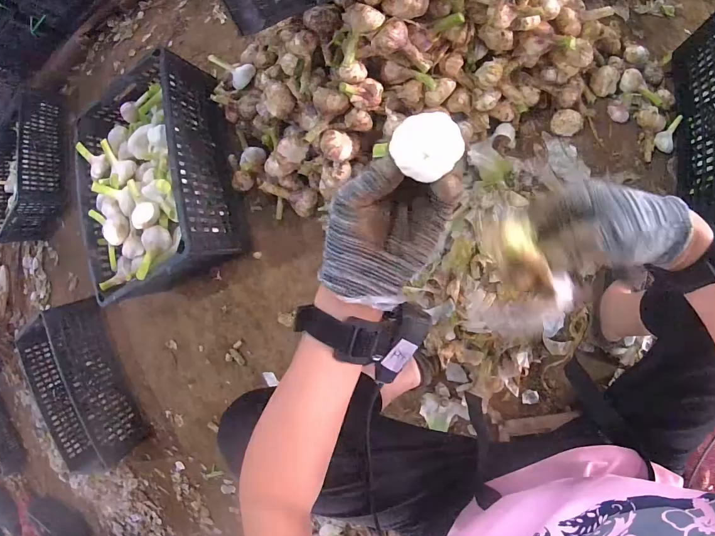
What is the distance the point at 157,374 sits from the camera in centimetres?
91.1

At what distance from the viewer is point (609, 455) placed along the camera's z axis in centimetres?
33.2

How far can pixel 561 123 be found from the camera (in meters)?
0.60

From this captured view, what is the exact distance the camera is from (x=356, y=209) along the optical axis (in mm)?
263

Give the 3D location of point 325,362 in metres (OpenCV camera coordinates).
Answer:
(-0.026, 0.071, 0.288)

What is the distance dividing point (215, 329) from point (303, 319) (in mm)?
618

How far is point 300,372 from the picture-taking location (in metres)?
0.29

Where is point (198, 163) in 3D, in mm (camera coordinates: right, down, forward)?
(-319, -203, 692)

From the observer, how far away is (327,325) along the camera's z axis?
11.52 inches

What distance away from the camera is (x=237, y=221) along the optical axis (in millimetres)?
780

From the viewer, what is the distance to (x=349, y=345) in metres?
0.29

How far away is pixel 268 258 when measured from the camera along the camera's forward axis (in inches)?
31.46

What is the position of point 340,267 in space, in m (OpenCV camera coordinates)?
(-0.013, 0.000, 0.281)
